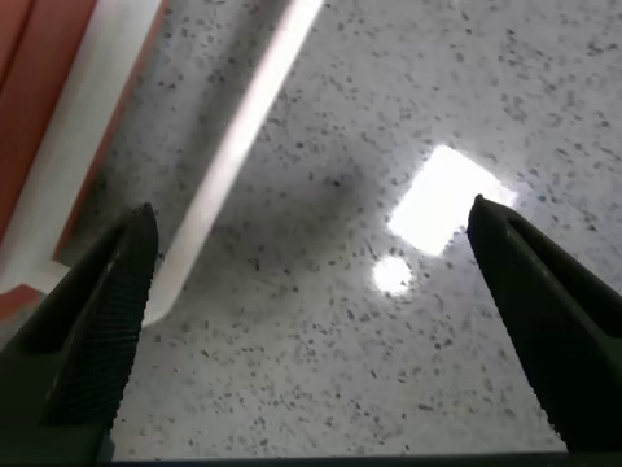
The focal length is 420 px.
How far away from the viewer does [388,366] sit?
0.201 meters

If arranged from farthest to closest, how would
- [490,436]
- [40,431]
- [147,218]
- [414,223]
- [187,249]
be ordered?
1. [490,436]
2. [414,223]
3. [187,249]
4. [147,218]
5. [40,431]

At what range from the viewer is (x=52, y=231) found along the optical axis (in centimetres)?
13.7

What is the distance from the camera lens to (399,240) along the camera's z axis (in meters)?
0.190

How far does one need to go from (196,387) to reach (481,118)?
0.176m

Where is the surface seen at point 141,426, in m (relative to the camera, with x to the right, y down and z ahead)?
(-0.082, 0.093, 0.196)

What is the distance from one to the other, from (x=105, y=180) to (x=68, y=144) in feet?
0.164

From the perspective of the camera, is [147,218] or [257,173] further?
[257,173]

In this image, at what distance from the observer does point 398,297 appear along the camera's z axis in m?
0.195

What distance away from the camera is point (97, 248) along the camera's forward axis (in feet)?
0.302

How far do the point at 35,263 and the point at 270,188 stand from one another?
0.093 meters

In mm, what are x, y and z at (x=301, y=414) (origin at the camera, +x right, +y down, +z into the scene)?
(-5, 87, 202)

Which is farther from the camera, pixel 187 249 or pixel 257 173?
pixel 257 173

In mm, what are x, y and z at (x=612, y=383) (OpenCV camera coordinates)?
(50, 25, 73)

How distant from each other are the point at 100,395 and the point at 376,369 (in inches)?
5.68

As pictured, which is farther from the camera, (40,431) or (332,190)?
(332,190)

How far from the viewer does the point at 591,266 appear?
7.89 inches

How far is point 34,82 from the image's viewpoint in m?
0.101

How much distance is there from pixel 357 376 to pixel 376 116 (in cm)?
11.9

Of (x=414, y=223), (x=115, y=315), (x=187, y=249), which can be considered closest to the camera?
(x=115, y=315)

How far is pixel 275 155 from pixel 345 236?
0.047 meters

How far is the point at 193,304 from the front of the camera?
0.613 ft

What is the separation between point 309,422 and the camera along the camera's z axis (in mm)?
203
